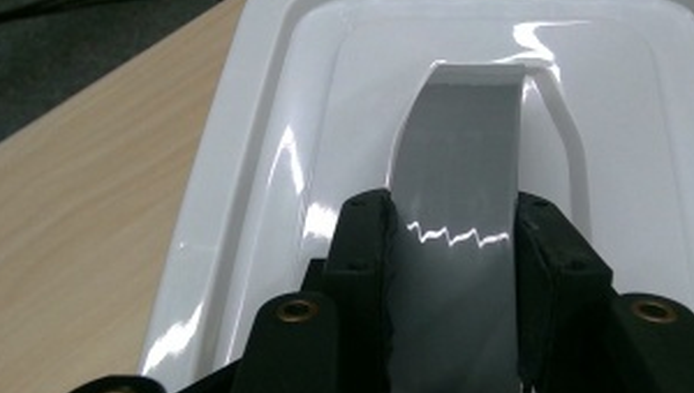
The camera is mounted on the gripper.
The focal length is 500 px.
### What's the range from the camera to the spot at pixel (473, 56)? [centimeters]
The spot at pixel (473, 56) sits about 16.3 centimeters away.

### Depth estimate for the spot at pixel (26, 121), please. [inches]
50.2 inches from the camera.

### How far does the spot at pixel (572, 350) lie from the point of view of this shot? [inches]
It's roughly 2.9 inches from the lens.

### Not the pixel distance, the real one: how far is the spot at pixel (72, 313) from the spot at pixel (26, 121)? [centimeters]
Close to 117.1 centimeters.

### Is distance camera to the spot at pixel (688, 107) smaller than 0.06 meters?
no

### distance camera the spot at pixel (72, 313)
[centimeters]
Somewhere near 29.8 centimeters.

